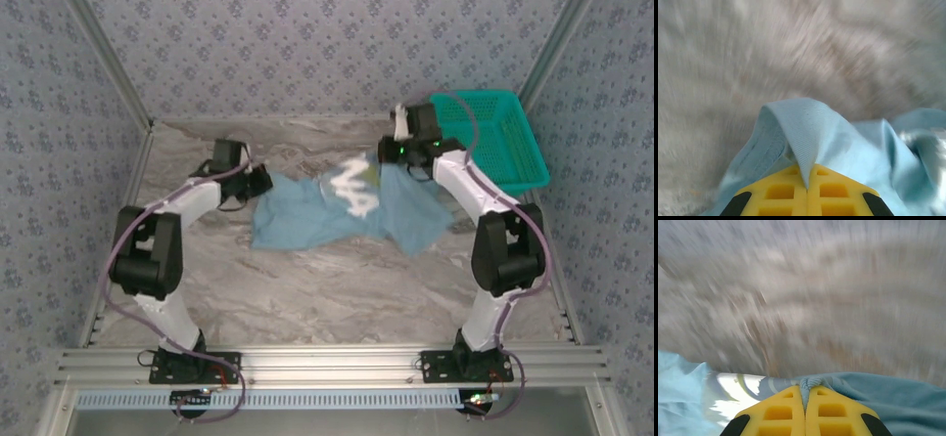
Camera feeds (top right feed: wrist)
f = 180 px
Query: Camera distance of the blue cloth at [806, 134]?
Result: ~9.1 cm
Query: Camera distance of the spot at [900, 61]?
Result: ~30.5 cm
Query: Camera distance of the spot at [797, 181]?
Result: ~7.2 cm
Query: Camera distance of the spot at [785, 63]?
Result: ~18.7 cm
